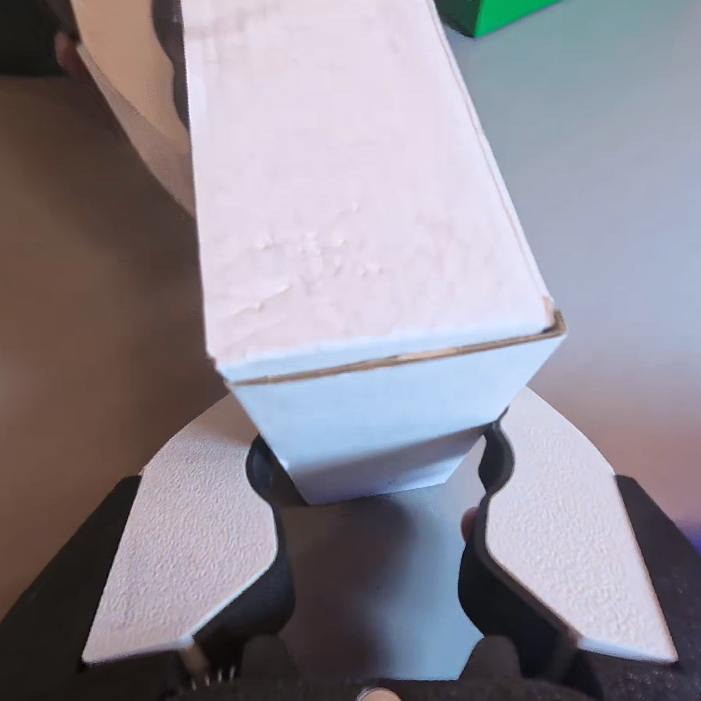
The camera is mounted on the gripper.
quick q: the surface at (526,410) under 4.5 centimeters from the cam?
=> nope
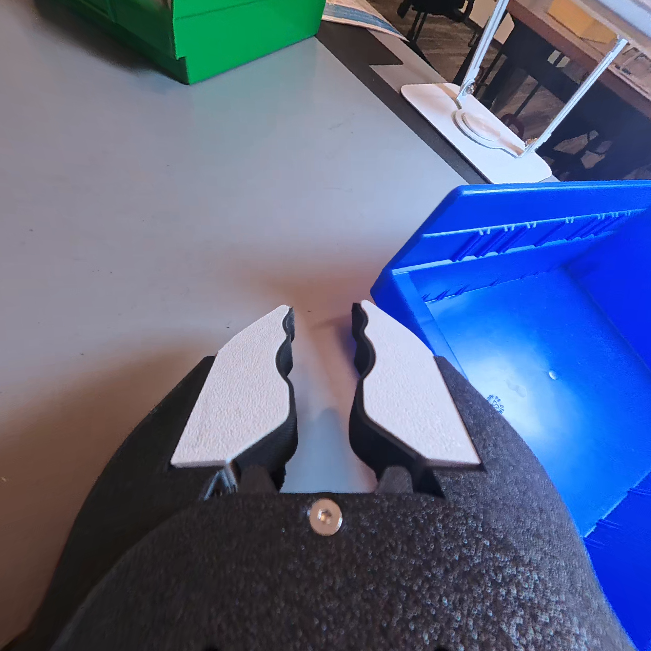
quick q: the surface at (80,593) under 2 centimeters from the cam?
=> nope
